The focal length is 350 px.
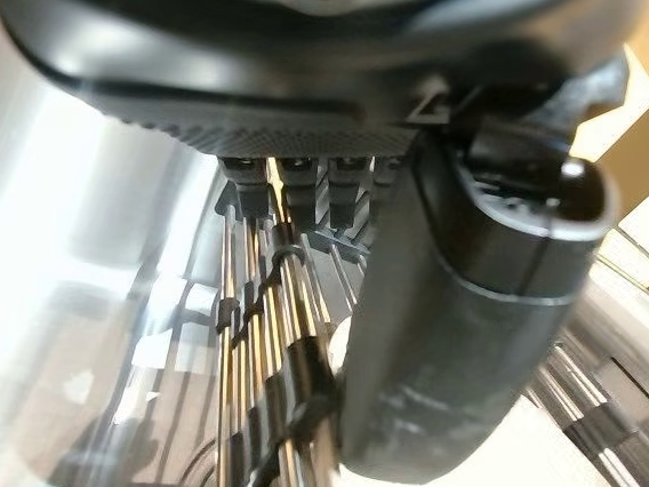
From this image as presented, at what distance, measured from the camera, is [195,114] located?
2.32 inches

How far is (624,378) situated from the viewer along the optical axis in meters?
0.26

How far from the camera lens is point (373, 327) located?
0.06 m

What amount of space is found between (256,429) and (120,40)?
3.20 inches

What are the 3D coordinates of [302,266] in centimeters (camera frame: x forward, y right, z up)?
(12.2, -0.8, -0.8)

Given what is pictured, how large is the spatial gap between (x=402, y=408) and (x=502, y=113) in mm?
52

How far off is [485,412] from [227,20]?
0.07m

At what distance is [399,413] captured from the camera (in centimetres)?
6.3

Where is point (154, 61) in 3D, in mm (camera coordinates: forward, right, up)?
(48, -22, 24)

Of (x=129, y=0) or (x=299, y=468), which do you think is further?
(x=299, y=468)

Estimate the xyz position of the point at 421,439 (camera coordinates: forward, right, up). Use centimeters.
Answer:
(6.5, 1.9, -3.8)

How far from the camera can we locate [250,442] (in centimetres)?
8.5

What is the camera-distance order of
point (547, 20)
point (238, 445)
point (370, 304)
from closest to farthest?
point (547, 20) < point (370, 304) < point (238, 445)

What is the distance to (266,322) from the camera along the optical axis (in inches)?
4.30

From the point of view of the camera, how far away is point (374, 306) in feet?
0.20

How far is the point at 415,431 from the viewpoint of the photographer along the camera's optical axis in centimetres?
6.4

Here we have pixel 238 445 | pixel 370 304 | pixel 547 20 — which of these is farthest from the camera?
pixel 238 445

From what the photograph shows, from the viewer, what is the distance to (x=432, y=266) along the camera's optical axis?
4.9cm

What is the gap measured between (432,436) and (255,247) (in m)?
0.09

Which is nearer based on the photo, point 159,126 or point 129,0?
point 129,0

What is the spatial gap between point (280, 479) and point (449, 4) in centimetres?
9.4

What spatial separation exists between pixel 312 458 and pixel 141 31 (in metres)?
0.08
